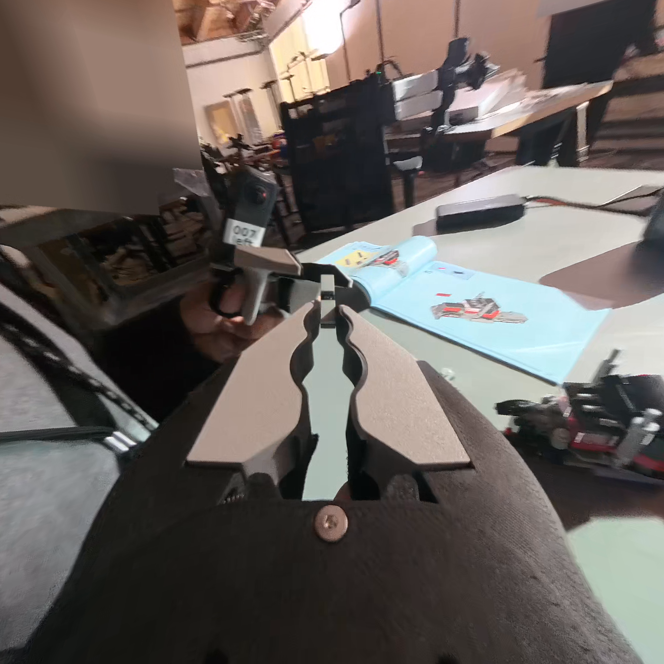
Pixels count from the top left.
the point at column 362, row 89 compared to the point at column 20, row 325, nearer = point at column 20, row 325
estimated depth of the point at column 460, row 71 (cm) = 104.7
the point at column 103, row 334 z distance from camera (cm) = 35.4
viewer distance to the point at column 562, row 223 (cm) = 39.7
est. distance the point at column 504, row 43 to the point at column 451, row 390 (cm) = 484.3
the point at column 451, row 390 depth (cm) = 8.5
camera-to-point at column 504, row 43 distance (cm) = 312.6
